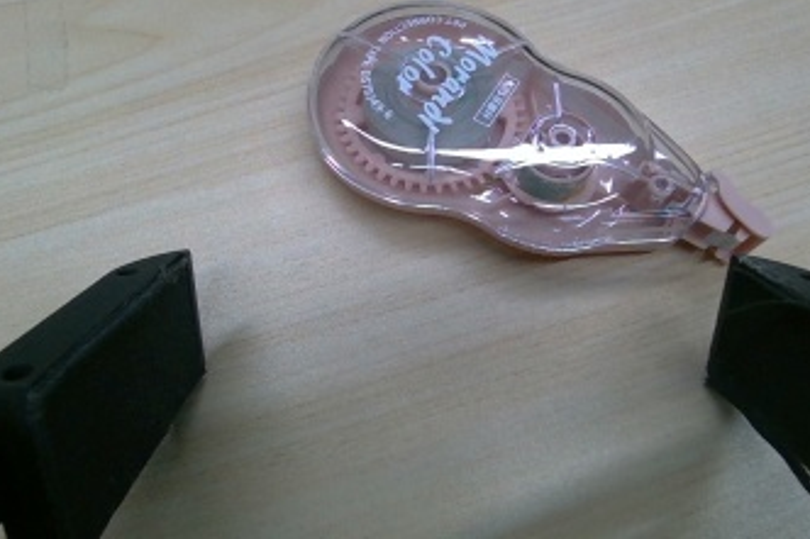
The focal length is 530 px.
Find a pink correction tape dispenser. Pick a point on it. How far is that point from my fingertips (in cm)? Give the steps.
Where the fingertips would meet: pixel (452, 281), depth ≈ 11.4 cm
Pink correction tape dispenser: pixel (481, 137), depth ≈ 10.5 cm
Ahead = object depth - fingertip depth = 10.5 - 11.4 = -0.9 cm
Right of the fingertips ≈ 0.5 cm
Down from the fingertips ≈ -2.9 cm
Distance = sqrt(ahead^2 + right^2 + down^2) = sqrt((-0.9)^2 + 0.5^2 + (-2.9)^2) = 3.1 cm
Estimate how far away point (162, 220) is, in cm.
11.4
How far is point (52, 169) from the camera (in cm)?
11.9
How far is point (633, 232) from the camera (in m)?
0.101
